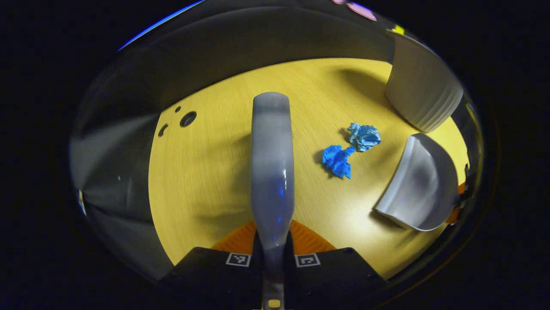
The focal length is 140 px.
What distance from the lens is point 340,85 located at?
0.255 m

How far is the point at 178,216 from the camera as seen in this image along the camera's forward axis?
18.7 centimetres

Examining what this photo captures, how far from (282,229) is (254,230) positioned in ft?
0.101

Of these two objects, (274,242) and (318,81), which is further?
(318,81)

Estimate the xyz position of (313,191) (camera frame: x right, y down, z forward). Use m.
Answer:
(0.054, 0.054, 0.178)

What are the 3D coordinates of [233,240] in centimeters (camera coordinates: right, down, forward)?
(-3.4, 7.7, 9.0)

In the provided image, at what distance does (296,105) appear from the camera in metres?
0.241

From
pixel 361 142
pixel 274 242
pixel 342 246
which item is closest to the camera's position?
pixel 274 242

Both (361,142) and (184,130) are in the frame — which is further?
(184,130)

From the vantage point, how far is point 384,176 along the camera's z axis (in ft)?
0.545

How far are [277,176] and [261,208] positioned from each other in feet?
0.100

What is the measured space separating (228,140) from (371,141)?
243 millimetres

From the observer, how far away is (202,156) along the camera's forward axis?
0.747 feet

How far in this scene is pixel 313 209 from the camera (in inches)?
6.64

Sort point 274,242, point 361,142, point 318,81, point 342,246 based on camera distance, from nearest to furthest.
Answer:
point 274,242, point 342,246, point 361,142, point 318,81

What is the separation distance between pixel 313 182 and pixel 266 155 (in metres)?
0.106

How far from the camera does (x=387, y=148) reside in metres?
0.183

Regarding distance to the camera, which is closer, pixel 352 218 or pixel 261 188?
pixel 261 188

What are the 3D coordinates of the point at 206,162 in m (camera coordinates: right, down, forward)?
(-0.119, 0.010, 0.221)

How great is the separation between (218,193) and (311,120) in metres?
0.206

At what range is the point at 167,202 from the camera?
0.198m

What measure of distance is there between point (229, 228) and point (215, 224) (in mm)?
25

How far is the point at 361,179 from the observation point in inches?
6.80
